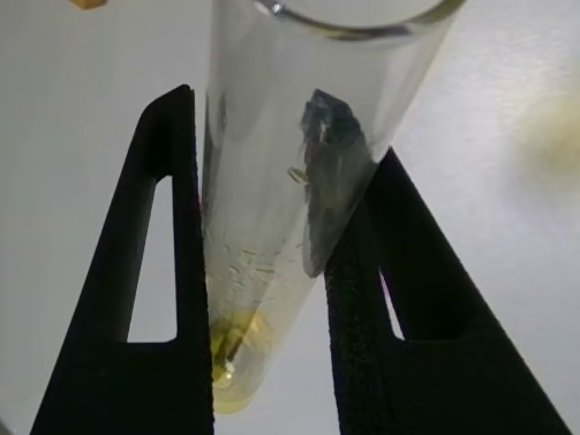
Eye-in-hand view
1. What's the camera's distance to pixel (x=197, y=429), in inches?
2.9 in
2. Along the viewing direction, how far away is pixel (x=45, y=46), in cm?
38.7 cm
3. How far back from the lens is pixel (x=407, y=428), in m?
0.076 m
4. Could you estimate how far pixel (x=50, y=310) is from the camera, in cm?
48.6 cm
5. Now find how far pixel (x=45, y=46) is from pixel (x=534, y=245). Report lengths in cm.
26.9 cm
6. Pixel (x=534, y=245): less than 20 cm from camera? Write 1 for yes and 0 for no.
0
